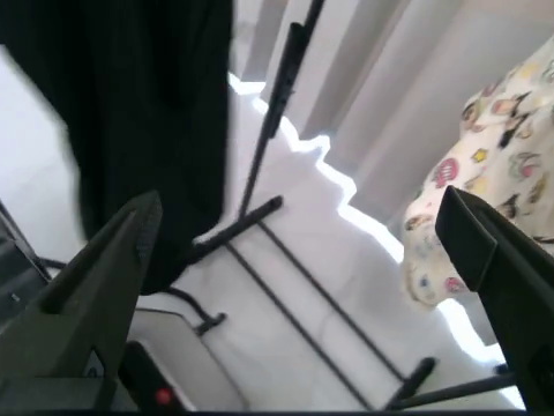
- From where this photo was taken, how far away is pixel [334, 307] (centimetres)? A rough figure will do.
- 123 cm
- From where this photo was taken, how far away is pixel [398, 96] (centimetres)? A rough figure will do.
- 119 cm
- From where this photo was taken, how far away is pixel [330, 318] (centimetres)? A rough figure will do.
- 121 cm
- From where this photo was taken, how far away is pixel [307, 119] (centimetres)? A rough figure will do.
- 150 cm
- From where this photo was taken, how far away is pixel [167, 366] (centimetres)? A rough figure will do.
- 79 cm
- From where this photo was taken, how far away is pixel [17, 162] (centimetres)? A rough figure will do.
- 124 cm
